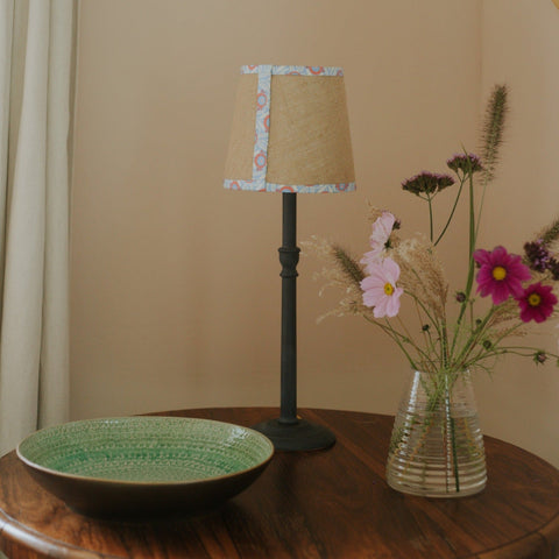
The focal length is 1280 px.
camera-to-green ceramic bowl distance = 4.7 ft
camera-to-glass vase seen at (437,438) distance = 4.5 ft
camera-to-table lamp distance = 4.9 ft
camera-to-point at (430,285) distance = 4.5 ft
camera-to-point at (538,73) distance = 6.1 ft
